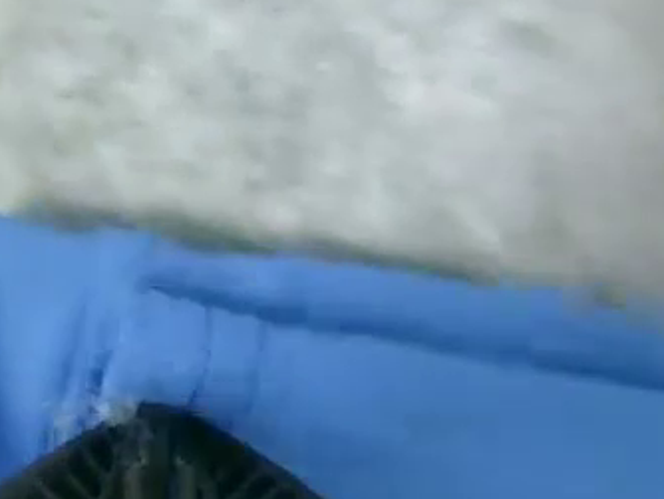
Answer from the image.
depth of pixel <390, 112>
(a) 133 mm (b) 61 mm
a
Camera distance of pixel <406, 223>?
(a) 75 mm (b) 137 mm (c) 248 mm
b
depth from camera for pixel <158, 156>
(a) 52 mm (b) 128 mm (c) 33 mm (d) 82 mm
b
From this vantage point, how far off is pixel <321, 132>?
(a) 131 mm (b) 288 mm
a
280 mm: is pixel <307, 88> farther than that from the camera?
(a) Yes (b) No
b
